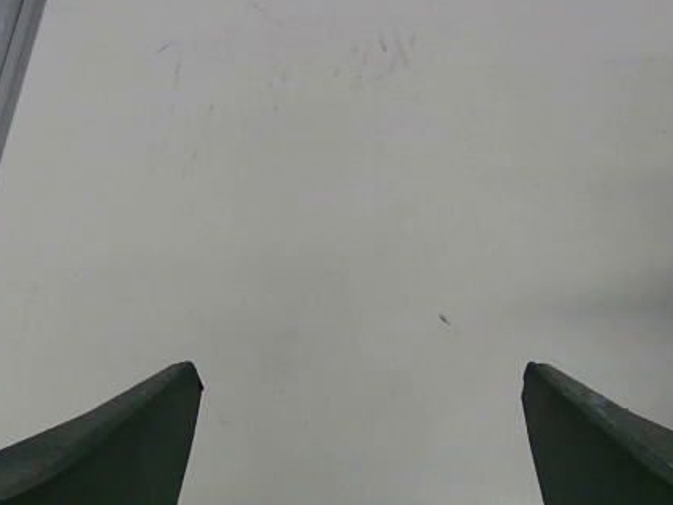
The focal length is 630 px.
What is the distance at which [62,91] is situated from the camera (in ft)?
1.498

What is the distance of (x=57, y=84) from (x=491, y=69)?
302mm

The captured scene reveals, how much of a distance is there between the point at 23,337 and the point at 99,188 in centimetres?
10.5

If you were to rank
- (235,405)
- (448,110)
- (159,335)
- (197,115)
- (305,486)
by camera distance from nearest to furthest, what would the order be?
(305,486) → (235,405) → (159,335) → (448,110) → (197,115)

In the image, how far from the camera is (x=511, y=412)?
0.304 metres

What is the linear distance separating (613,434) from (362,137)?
320 millimetres

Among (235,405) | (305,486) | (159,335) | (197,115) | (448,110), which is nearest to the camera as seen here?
(305,486)

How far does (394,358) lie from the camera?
327 mm

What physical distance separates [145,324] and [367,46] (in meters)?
0.233

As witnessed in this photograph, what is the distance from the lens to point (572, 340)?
1.036 ft

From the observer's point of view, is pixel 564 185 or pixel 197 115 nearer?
pixel 564 185

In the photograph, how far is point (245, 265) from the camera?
36.7cm

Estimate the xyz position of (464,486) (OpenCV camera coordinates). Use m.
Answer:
(0.062, 0.113, 0.291)

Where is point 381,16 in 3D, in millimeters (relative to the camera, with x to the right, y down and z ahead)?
(32, -162, 442)

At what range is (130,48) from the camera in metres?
0.465

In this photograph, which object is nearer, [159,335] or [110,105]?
[159,335]

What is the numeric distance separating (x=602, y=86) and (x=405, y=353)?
0.695 feet

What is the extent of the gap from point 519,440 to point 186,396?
0.209m

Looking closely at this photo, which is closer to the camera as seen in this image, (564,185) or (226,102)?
(564,185)

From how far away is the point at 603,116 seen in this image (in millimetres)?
377

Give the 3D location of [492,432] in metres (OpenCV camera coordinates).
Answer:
(0.078, 0.090, 0.301)

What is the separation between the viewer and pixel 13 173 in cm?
42.8

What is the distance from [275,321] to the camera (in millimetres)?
347
